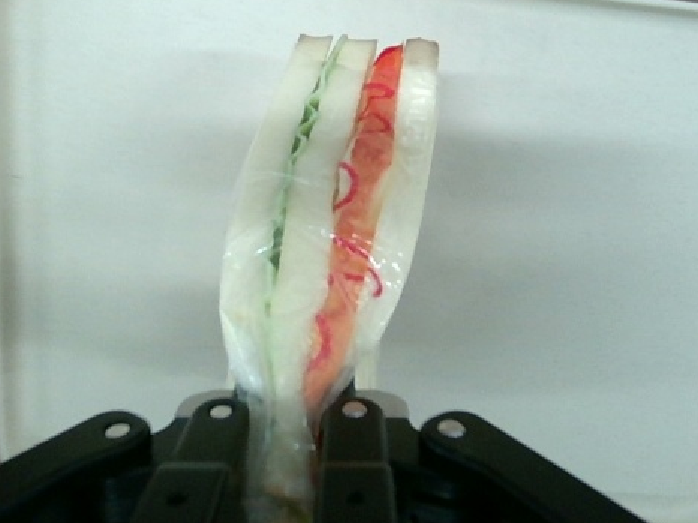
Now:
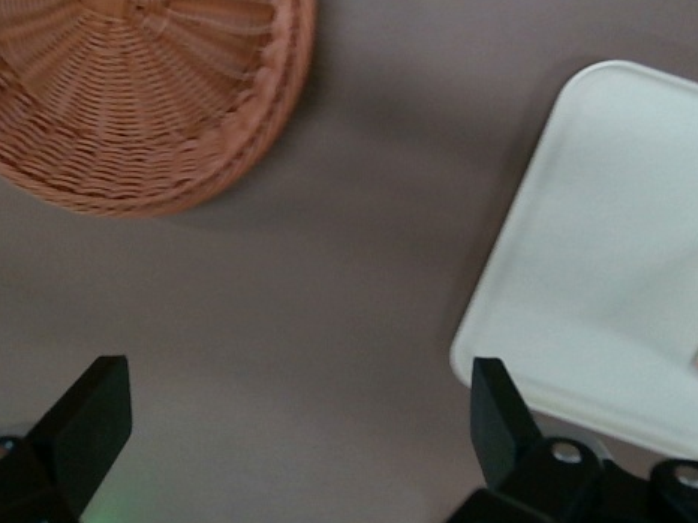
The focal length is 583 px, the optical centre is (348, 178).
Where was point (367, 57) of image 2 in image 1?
out of view
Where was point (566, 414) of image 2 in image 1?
hidden
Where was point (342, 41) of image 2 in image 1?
out of view
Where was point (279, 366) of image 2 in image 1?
out of view
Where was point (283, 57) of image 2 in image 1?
out of view
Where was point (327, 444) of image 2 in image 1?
out of view
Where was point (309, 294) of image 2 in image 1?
out of view
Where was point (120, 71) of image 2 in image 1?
out of view
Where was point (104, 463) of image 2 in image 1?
on the gripper
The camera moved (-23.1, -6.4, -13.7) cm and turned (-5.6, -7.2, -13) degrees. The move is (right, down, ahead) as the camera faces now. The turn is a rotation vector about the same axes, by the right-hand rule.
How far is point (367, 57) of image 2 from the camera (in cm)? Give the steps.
In image 1: out of view, so can't triangulate
Estimated depth ≈ 39.4 cm
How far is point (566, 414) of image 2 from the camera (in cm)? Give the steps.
In image 1: hidden, so can't triangulate
Estimated depth ≈ 45.4 cm
